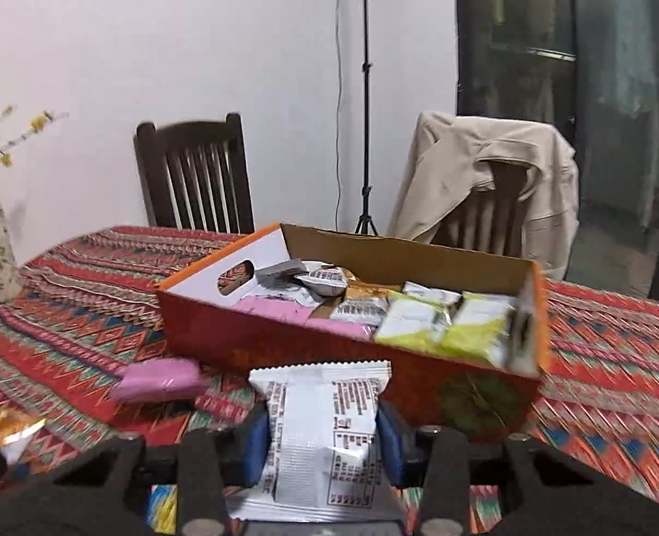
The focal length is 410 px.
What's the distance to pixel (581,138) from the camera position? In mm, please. ~1523 millimetres
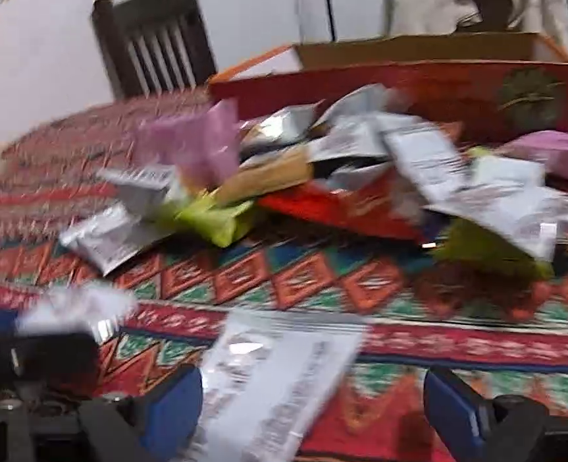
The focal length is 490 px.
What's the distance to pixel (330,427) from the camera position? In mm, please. ~159 millimetres
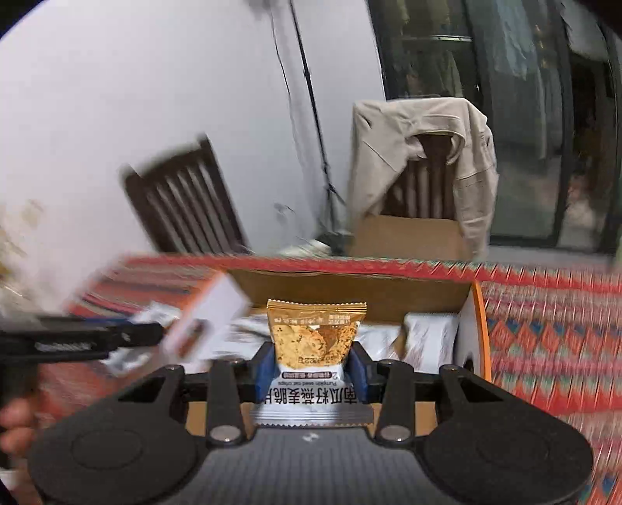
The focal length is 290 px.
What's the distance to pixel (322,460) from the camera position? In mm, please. ~48 millimetres
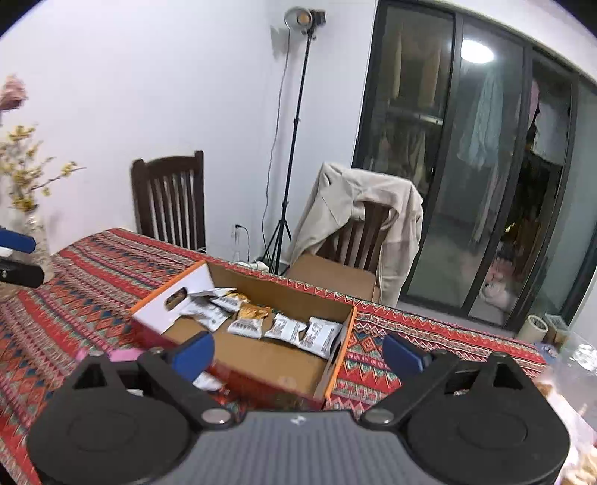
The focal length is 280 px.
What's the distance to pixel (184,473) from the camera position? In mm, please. ~36 millimetres
